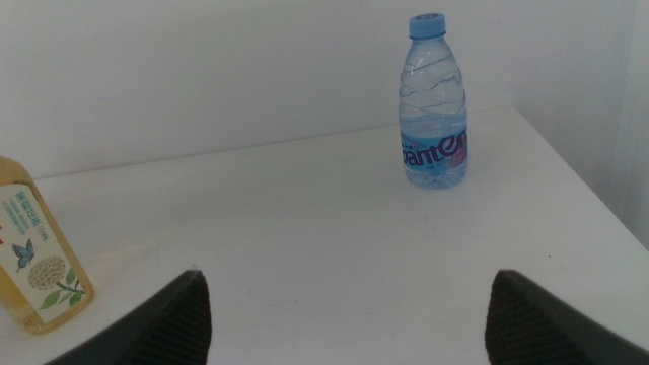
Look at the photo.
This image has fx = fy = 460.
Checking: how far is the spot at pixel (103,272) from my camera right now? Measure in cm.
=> approximately 43.9 cm
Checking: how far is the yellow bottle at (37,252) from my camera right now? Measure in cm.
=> approximately 35.9 cm
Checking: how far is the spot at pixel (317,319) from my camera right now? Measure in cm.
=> approximately 33.7 cm
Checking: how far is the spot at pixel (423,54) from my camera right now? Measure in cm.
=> approximately 41.7 cm
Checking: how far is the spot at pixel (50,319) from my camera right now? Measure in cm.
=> approximately 37.6 cm
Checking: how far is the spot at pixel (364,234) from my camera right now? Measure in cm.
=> approximately 41.9 cm
